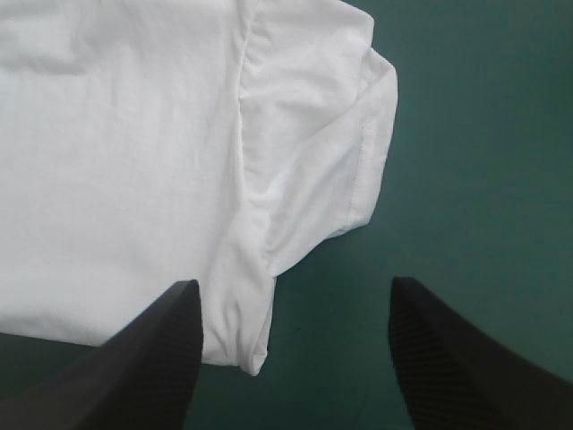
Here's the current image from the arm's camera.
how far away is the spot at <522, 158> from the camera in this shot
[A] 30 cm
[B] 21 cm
A
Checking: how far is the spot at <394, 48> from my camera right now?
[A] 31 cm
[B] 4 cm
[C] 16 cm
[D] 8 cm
A
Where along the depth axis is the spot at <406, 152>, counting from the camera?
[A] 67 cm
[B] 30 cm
B
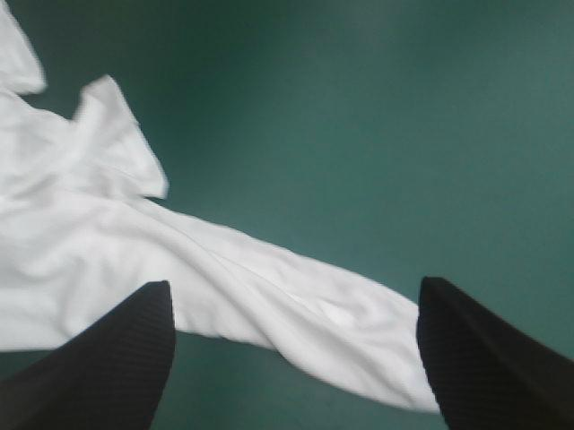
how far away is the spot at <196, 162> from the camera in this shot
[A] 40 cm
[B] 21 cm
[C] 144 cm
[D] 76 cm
A
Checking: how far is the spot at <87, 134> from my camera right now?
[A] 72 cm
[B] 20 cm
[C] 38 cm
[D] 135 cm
C
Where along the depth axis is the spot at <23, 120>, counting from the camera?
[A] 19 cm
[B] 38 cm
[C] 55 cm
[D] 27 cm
B
